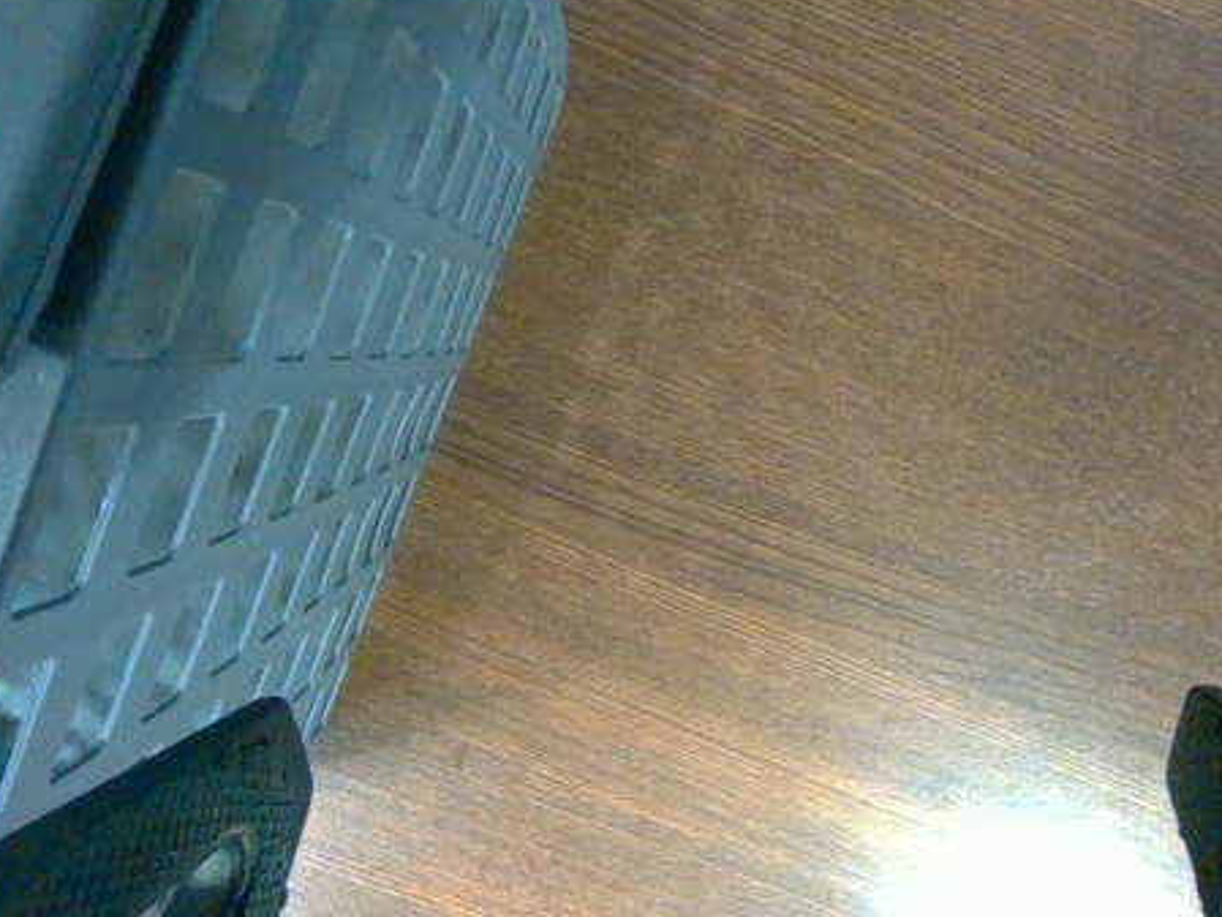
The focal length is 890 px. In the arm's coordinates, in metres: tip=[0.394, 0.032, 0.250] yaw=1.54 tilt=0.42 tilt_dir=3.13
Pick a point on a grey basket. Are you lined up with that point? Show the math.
Grey basket: pixel (140, 504)
Spot straight below the gripper: (746, 492)
Offset right in the picture ≈ -0.091 m
Offset up in the picture ≈ 0.020 m
Picture right, in the arm's axes = (cos(yaw), sin(yaw)) = (cos(1.54), sin(1.54)) = (0.031, 1.000)
Picture up, in the arm's axes = (-sin(yaw), cos(yaw)) = (-1.000, 0.031)
Move = offset right × picture right + offset up × picture up = -0.091 × (0.031, 1.000) + 0.020 × (-1.000, 0.031) = (-0.023, -0.090) m
Goal = tip + move = (0.394, 0.032) + (-0.023, -0.090) = (0.371, -0.058) m
Distance to move = √((-0.023)² + (-0.090)²) = 0.093 m
Lined up (within 0.02 m)? 0.093 ≥ 0.02, so no
